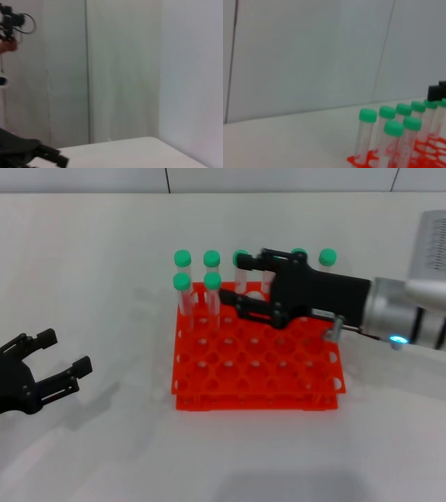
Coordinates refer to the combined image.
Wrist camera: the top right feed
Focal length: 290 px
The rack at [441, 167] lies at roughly 15 in from the camera.
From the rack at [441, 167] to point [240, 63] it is 14 in.
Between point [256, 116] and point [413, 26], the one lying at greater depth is point [413, 26].
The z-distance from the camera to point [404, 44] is 31 in.
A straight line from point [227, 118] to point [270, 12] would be 8 in long.
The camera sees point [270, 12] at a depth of 20 in.
